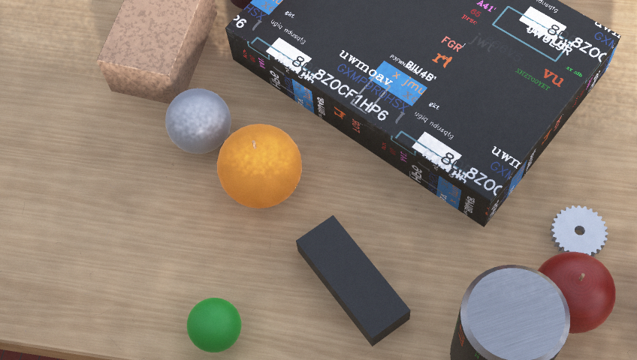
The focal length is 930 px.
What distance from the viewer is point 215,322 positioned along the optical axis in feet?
2.342

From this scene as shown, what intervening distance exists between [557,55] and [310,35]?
21.1 cm

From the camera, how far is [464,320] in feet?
2.085

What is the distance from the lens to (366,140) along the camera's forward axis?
2.640ft

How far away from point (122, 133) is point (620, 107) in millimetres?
444

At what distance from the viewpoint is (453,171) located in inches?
29.42

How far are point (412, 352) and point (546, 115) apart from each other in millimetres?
222

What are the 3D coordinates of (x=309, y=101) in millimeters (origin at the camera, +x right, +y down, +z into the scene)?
(-8, -69, 824)

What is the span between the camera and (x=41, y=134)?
0.845 metres

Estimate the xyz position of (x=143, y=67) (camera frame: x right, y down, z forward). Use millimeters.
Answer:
(-151, -97, 808)

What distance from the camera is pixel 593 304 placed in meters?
0.692

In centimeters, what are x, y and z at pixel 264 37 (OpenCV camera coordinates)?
(-4.7, -12.5, 81.5)

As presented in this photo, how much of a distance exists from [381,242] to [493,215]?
98 mm

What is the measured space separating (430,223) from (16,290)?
35.1 cm

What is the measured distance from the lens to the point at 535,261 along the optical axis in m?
0.765

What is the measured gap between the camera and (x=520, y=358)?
620 mm

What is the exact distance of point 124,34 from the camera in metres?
0.825
